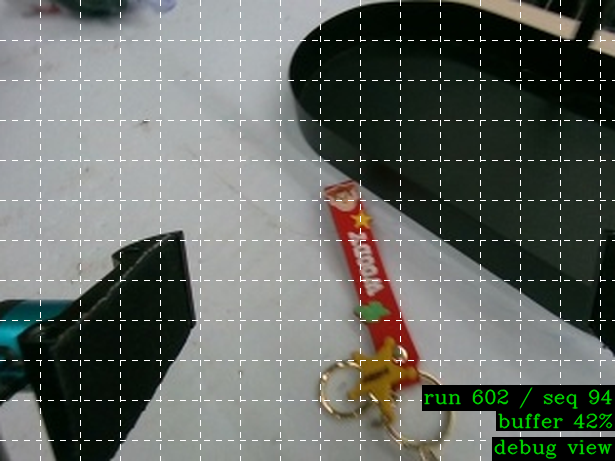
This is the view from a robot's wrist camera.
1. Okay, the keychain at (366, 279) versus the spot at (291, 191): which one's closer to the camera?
keychain at (366, 279)
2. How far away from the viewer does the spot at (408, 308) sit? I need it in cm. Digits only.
19.0
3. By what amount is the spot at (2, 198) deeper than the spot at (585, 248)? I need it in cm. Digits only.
7.5
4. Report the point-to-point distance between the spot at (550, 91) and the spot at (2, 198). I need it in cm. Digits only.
35.0
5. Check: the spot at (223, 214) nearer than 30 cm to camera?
Yes
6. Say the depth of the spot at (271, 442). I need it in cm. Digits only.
16.6
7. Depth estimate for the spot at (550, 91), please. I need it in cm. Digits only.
26.0
